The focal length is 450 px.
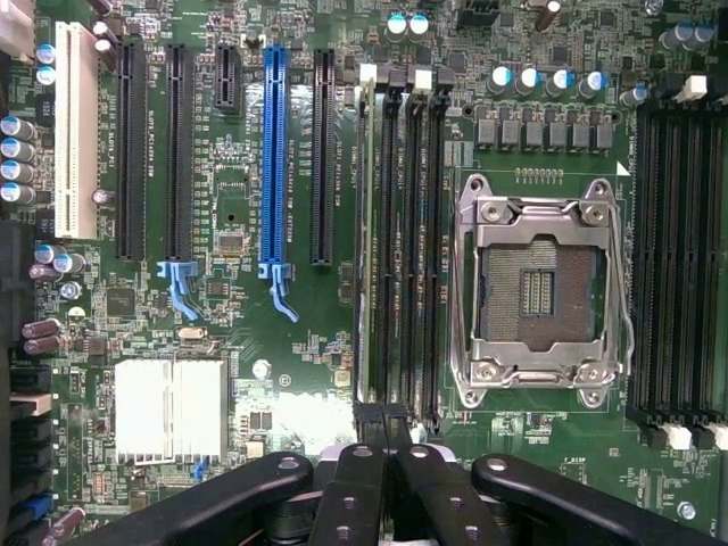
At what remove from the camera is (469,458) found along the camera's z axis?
202mm

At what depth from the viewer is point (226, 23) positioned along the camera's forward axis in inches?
7.62

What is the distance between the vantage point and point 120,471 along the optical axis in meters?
0.20

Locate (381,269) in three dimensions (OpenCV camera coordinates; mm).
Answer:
(8, -4, 197)

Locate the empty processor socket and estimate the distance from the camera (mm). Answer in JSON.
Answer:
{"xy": [536, 291], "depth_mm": 198}

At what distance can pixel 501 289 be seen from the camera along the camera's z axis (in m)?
0.20

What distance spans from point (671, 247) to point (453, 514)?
0.18 m

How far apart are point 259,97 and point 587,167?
0.15m

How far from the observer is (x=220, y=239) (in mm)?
196

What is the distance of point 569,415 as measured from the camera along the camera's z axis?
0.20 m

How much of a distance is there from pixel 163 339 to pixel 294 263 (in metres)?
0.07

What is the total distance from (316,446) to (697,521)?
0.18 metres

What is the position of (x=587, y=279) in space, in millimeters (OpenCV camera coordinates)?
(100, 0, 199)

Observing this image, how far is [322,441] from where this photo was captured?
0.20 metres

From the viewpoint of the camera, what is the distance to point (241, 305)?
0.20m
